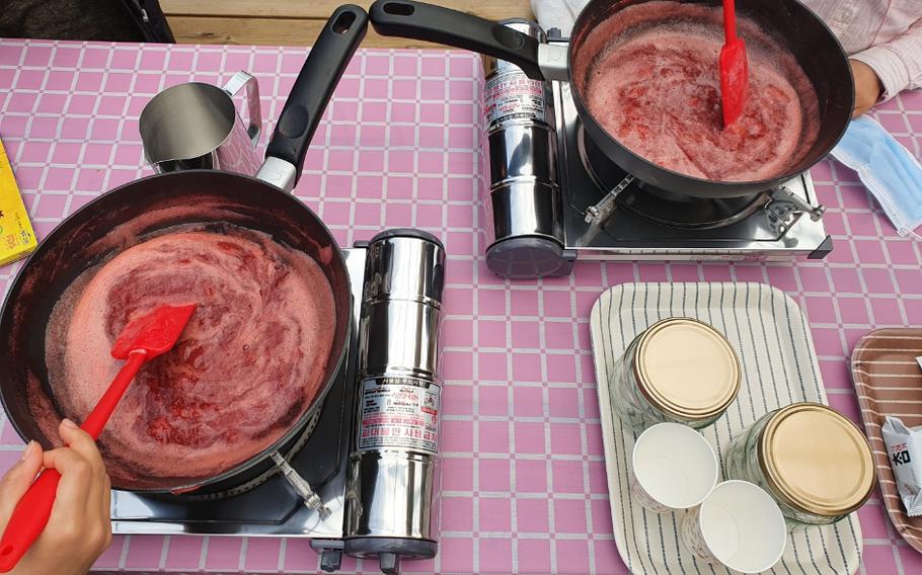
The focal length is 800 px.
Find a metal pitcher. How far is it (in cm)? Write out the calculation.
Position in the image: (203, 128)
Opposite edges: (141, 134), (261, 121)
Apparent size = √((261 − 141)² + (134 − 121)²) = 121 px
Physical size ≈ 11.1 cm
Depth = focal length × physical size / apparent size = 800 × 11.1 / 121 = 73.4 cm
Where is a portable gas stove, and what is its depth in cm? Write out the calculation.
Position in the image: (607, 199)
Opposite edges: (485, 157), (823, 257)
Apparent size = √((823 − 485)² + (257 − 157)²) = 352 px
Physical size ≈ 31.8 cm
Depth = focal length × physical size / apparent size = 800 × 31.8 / 352 = 72.3 cm
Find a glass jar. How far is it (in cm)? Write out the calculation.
Position in the image: (805, 463)
Opposite edges: (734, 438), (873, 486)
Apparent size = √((873 − 734)² + (486 − 438)²) = 147 px
Physical size ≈ 11.0 cm
Depth = focal length × physical size / apparent size = 800 × 11.0 / 147 = 59.9 cm
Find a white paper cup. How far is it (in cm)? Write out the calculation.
Position in the image: (672, 468)
Opposite edges: (645, 507), (696, 431)
Apparent size = √((696 − 645)² + (507 − 431)²) = 92 px
Physical size ≈ 7.1 cm
Depth = focal length × physical size / apparent size = 800 × 7.1 / 92 = 61.7 cm
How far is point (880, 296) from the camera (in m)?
0.756
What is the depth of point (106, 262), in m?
0.654
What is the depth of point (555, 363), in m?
0.731
